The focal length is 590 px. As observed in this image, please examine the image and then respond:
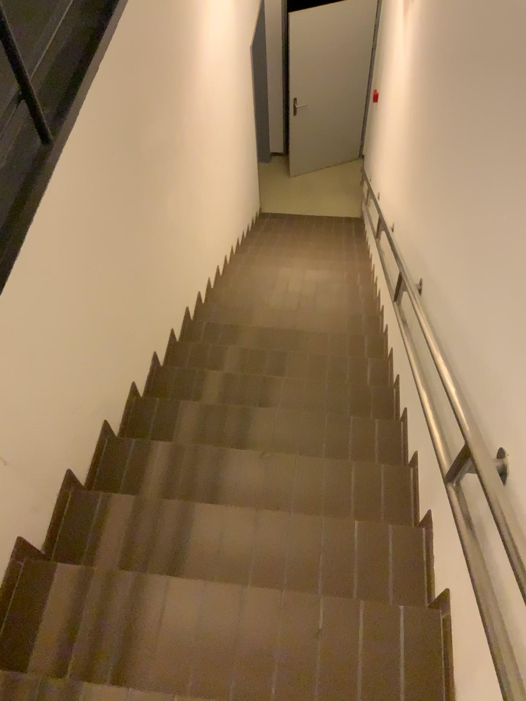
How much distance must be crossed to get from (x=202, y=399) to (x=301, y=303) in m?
1.43

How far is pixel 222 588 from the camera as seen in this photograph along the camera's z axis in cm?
159

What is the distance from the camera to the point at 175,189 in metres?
3.05

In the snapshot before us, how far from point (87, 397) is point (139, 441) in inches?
14.7

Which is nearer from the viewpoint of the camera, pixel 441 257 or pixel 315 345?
pixel 441 257

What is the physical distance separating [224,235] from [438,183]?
105 inches

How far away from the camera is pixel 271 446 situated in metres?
2.35

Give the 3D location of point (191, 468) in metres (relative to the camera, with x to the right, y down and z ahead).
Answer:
(-0.27, 0.47, 2.22)

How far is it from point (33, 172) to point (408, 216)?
71.4 inches

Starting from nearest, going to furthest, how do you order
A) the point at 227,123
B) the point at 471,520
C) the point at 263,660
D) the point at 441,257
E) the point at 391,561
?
the point at 471,520 → the point at 263,660 → the point at 391,561 → the point at 441,257 → the point at 227,123

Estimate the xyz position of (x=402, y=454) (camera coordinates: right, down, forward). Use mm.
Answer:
(542, 428, 2252)

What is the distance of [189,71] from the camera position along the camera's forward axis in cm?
314

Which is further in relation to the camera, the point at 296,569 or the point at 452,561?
the point at 296,569

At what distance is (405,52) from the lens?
3.35 metres

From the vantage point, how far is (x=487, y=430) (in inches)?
52.2

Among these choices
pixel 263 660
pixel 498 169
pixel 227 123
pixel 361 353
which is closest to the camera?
pixel 498 169

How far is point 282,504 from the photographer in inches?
79.8

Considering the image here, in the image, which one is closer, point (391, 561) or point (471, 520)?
point (471, 520)

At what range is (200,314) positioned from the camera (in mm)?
3643

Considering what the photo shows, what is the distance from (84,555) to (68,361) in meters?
0.60

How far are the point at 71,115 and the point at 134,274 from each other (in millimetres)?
856

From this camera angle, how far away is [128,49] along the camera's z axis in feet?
7.27

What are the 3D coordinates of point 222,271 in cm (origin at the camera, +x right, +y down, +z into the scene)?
(-30, -55, 445)
